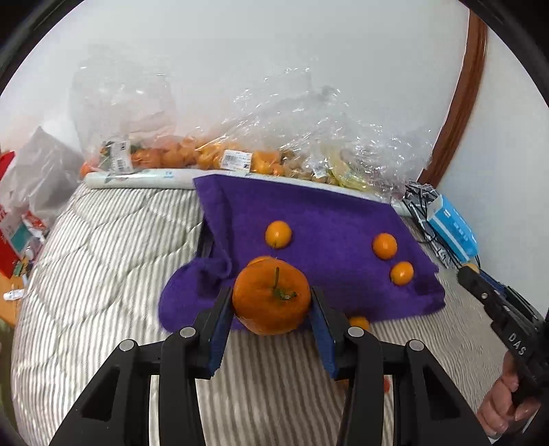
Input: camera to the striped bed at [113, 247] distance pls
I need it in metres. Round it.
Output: Approx. 0.22 m.
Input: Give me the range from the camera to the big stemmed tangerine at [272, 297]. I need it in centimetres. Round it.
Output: Approx. 10 cm.
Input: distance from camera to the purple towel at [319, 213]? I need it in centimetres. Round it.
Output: Approx. 34 cm.
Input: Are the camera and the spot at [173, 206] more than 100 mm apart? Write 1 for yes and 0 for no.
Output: 1
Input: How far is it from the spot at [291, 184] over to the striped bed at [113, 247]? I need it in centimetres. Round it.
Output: Approx. 27 cm.
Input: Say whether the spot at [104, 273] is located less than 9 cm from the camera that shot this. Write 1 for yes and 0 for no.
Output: 0
